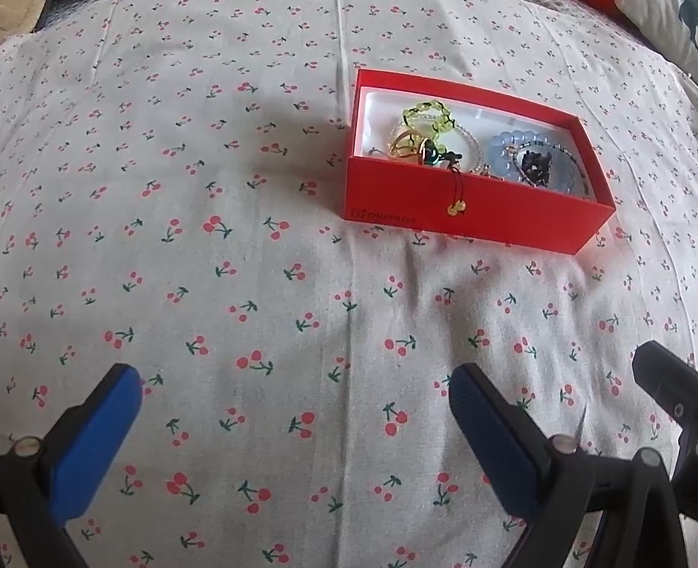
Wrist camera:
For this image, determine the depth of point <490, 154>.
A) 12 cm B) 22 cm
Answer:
B) 22 cm
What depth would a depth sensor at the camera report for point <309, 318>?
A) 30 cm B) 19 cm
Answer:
B) 19 cm
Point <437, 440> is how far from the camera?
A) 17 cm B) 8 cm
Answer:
A) 17 cm
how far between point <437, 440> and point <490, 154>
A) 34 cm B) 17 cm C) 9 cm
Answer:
B) 17 cm
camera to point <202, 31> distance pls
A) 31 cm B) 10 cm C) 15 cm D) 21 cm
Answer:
A) 31 cm
